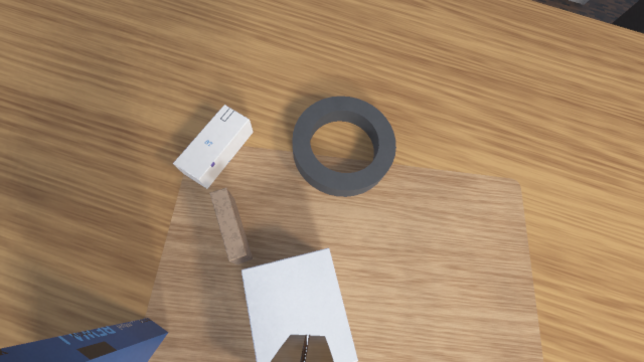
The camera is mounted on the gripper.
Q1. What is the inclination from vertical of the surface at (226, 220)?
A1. 90 deg.

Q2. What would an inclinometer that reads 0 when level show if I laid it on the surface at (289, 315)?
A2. 0 deg.

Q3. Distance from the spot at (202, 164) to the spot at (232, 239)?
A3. 0.086 metres.

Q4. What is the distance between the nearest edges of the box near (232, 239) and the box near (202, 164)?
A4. 0.022 metres.

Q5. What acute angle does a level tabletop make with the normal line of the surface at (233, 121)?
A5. 90 deg.

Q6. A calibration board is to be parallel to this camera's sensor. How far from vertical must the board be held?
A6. 70 deg.

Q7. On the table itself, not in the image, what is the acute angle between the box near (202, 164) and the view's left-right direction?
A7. 58 deg.

